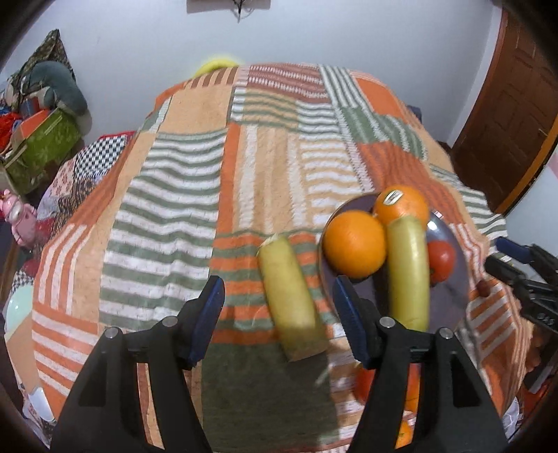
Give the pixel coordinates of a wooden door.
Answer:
(506, 132)

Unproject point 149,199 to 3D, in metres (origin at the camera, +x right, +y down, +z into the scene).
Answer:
(-0.153, -0.030, 0.217)

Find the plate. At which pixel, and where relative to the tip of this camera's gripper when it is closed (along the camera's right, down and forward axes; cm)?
(449, 296), offset (19.2, 4.6, 4.6)

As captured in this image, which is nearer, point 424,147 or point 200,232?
point 200,232

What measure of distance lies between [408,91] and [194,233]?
1.710 metres

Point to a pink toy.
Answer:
(17, 216)

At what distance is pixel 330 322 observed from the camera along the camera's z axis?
169 millimetres

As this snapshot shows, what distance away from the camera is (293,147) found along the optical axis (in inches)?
12.38

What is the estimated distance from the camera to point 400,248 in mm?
159

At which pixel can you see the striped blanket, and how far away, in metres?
[195, 195], 0.251 metres

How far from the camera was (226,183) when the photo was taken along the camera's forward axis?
25.3cm

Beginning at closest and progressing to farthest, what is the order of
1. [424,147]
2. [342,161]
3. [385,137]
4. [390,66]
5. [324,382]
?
[324,382] → [342,161] → [385,137] → [424,147] → [390,66]

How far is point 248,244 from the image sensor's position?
211 mm

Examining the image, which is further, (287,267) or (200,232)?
(200,232)

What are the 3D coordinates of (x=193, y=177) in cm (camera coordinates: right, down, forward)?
(-11.5, -6.3, 26.4)

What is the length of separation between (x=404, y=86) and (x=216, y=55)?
1259mm

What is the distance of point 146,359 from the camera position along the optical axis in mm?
59

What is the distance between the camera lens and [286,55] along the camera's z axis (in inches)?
35.40

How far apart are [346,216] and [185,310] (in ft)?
0.497

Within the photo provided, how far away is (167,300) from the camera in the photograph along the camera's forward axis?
164 mm

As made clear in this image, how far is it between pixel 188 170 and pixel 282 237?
0.169 metres
